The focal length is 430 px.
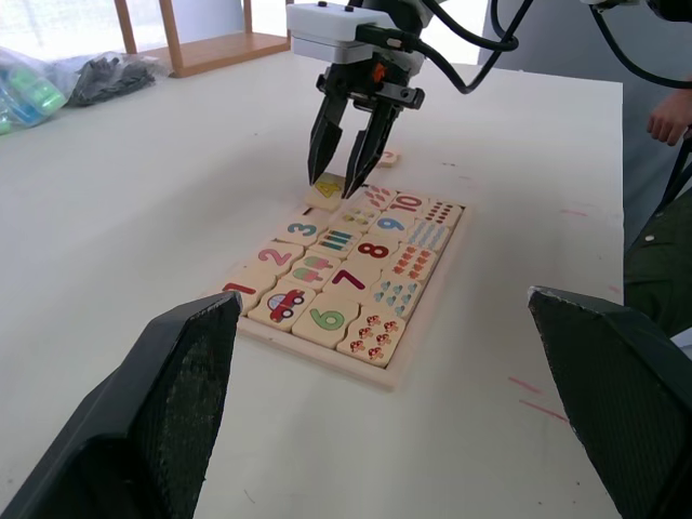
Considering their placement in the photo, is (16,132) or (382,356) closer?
(382,356)

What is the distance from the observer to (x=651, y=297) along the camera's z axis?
789 mm

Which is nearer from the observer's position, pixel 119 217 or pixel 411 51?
pixel 411 51

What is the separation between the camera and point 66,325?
0.229m

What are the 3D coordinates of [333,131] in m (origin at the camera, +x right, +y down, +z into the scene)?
(-0.009, -0.101, 0.333)

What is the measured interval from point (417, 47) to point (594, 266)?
188mm

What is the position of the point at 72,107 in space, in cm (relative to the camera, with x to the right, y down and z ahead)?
(-35.0, -19.7, 54.3)

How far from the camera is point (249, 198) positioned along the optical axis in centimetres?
35.1

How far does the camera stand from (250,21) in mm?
873

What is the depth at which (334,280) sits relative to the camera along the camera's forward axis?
264 millimetres

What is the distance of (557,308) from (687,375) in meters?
0.030

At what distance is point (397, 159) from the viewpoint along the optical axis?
1.404 ft

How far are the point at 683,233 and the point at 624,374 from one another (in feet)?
3.053

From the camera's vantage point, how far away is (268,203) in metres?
0.345

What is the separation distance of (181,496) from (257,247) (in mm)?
232

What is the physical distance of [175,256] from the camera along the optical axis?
28.2cm

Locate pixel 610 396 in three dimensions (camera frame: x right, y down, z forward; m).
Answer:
(0.046, 0.023, 0.072)

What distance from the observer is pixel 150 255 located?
0.282 meters

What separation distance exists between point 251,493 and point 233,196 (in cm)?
24.5

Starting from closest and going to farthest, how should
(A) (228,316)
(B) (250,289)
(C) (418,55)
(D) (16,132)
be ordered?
(A) (228,316) < (B) (250,289) < (C) (418,55) < (D) (16,132)

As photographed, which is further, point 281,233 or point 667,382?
point 281,233

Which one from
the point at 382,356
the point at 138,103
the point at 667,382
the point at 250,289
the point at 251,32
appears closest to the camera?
the point at 667,382

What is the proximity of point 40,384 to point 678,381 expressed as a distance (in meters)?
0.239
